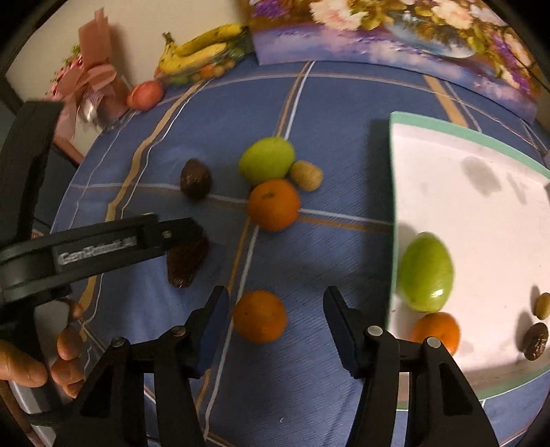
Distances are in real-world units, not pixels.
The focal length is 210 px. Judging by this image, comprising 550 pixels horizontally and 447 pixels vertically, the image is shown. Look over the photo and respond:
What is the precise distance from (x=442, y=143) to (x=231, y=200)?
0.22m

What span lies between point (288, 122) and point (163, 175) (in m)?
0.16

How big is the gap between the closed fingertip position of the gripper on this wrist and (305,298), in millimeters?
25

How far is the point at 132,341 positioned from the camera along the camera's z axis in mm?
159

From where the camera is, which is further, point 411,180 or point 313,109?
point 313,109

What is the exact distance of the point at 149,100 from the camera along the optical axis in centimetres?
32.5

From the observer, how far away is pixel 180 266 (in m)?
0.16

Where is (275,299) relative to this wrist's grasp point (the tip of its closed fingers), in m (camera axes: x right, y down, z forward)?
(0.000, 0.004, 0.001)

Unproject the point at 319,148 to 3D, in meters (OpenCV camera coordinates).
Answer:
(0.043, -0.082, 0.183)

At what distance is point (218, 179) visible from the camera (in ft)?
0.66

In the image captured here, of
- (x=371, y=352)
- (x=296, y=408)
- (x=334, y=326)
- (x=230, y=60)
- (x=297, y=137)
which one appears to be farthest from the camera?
(x=230, y=60)

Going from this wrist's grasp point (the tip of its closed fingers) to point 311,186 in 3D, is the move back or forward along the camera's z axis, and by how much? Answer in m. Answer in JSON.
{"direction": "forward", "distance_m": 0.033}

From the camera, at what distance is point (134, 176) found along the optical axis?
0.825 feet

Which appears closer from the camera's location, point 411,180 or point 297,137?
point 411,180

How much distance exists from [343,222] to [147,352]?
0.15 m

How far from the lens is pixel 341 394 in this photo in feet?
0.36

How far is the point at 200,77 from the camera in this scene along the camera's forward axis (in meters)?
0.32

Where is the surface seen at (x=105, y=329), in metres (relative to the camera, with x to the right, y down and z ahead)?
(-0.200, 0.111, 0.173)

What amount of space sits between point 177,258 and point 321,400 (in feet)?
0.50

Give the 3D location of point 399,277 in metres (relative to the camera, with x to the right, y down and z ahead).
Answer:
(0.076, 0.025, 0.109)

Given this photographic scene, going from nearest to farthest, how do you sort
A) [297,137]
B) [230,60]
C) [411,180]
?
[411,180] → [297,137] → [230,60]

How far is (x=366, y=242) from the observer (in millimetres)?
144

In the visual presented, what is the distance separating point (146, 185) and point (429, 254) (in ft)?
0.98

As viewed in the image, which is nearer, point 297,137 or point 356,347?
point 356,347

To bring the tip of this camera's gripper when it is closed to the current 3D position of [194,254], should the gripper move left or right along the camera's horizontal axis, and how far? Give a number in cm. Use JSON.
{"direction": "left", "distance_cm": 6.5}

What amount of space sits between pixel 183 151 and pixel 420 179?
0.26 metres

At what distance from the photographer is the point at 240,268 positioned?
161 millimetres
